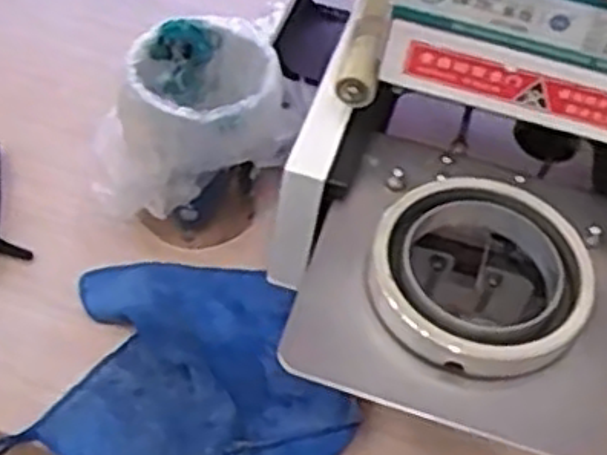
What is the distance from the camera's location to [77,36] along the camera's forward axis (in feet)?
2.914

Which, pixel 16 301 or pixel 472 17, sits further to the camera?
pixel 16 301

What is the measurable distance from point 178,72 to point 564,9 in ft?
0.996

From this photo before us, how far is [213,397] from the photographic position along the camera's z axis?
61.6cm

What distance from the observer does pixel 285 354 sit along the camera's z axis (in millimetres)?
481

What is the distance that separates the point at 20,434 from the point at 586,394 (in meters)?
0.365

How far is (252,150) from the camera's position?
25.53 inches

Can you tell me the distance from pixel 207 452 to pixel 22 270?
0.701 ft

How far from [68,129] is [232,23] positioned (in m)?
0.204

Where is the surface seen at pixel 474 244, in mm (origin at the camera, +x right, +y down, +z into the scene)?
(108, 11, 586)

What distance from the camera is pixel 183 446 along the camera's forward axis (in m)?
0.603

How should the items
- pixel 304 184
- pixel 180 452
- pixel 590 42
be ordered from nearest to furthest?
pixel 590 42, pixel 304 184, pixel 180 452

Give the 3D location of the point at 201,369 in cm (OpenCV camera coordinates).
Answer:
(-7.1, 10.0, 62.6)

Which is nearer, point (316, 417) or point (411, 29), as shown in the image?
point (411, 29)

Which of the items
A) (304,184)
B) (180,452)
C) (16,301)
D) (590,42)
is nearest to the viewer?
(590,42)

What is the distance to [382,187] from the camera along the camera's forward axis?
0.558m

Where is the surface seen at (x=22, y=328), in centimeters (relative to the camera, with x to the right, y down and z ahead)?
(-20.8, 7.5, 65.4)

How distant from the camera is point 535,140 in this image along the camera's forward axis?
834 millimetres

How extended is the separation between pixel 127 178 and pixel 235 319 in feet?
0.433

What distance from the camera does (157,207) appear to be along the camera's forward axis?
665 mm

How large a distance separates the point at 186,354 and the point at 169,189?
0.393 ft

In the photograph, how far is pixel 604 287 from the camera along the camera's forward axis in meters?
0.530
